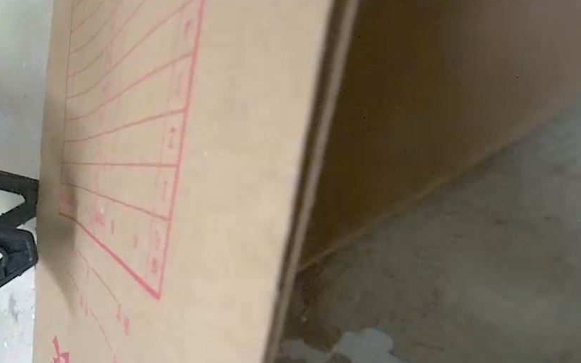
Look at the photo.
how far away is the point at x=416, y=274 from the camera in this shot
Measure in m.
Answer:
about 0.125 metres
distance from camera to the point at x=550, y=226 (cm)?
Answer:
about 11.2 centimetres
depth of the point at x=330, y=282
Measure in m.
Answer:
about 0.139 metres
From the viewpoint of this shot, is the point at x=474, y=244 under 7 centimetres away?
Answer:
no
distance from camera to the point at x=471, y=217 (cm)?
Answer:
about 12.0 centimetres
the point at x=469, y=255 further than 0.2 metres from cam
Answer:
no
